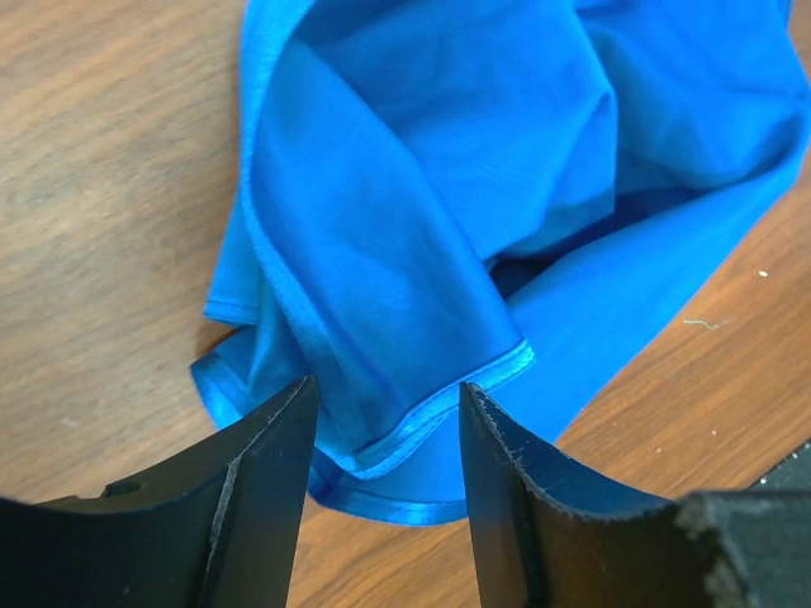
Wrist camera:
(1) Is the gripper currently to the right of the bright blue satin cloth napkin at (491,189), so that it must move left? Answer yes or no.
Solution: no
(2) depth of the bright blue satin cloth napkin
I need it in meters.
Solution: 0.178
